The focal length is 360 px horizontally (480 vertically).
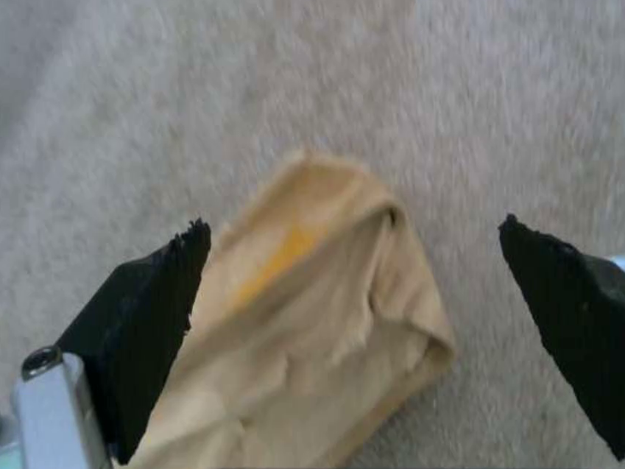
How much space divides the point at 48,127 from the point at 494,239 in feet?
1.004

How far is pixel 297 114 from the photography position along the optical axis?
21.2 cm

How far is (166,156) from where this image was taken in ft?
0.760

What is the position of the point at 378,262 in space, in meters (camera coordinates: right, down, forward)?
(0.033, 0.011, 0.178)

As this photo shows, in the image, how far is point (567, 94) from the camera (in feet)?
0.559

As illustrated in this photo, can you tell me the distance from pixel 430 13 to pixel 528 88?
2.52 inches

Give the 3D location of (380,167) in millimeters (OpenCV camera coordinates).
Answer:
(37, -27, 190)

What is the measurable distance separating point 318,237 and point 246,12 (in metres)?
0.137

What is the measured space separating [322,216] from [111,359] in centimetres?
12.5

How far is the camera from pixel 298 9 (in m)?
0.231

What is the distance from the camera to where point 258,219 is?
0.195m

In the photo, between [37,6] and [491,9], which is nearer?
[491,9]

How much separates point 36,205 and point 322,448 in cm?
23.4

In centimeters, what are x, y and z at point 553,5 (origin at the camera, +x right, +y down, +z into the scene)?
(12.8, -9.1, 18.4)

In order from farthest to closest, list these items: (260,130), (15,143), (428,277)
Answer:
1. (15,143)
2. (260,130)
3. (428,277)

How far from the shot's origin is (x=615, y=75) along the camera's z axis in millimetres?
166

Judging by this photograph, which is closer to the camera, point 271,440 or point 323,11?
point 271,440

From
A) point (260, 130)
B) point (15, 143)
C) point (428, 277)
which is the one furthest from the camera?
point (15, 143)

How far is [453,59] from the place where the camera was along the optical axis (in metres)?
0.192

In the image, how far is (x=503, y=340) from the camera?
153 mm

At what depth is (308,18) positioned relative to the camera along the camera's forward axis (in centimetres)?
22.7

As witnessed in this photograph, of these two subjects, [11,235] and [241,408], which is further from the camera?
[11,235]

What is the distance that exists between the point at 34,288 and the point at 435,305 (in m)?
0.247
